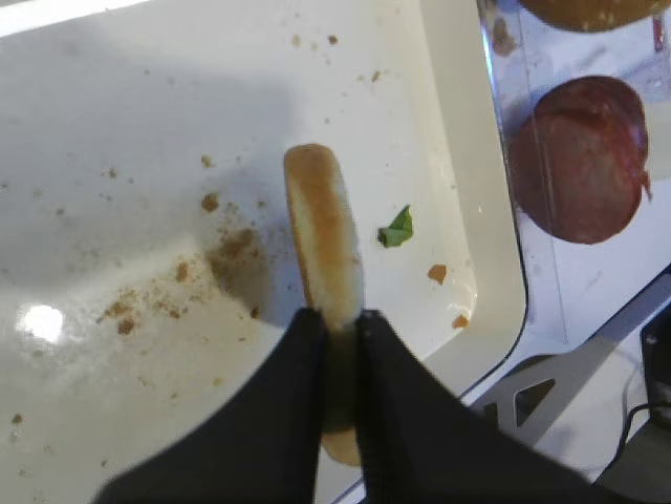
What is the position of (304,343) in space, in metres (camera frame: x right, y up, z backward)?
(-0.006, -0.022, -0.098)

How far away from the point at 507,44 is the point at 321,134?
0.347ft

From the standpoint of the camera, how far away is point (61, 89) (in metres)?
0.153

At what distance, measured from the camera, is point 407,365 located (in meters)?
0.089

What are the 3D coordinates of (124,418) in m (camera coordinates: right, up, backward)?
(-0.073, -0.066, -0.178)

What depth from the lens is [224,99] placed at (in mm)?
180

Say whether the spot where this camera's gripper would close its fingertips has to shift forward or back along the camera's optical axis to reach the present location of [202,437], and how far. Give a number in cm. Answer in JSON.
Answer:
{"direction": "back", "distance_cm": 5.3}

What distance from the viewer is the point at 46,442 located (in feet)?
0.545

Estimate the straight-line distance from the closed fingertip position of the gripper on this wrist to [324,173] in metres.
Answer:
0.042

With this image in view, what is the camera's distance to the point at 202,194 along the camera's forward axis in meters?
0.181

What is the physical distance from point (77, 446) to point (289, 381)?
4.97 inches

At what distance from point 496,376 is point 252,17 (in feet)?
0.650

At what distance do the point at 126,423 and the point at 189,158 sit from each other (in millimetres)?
94

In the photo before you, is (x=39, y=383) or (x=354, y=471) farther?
(x=354, y=471)

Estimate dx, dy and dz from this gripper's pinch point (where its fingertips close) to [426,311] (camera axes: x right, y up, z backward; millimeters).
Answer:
(43, -13, -131)

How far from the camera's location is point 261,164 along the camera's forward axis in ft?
0.629

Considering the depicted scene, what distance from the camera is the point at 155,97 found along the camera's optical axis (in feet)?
0.550

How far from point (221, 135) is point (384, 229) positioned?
8.3cm

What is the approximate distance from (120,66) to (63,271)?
6.6 centimetres

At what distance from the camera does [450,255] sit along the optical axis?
25.5 cm

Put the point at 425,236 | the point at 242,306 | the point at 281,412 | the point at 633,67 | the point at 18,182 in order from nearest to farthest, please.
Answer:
the point at 281,412 < the point at 18,182 < the point at 242,306 < the point at 425,236 < the point at 633,67

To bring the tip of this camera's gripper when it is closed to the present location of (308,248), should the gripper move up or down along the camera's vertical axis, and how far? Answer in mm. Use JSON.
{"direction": "up", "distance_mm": 23}

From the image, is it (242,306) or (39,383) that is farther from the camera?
(242,306)

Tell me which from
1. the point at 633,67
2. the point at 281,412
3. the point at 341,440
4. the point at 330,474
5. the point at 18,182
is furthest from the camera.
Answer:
the point at 633,67

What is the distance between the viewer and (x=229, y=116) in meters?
0.182

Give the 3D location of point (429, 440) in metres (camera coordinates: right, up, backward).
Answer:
(0.012, -0.027, -0.066)
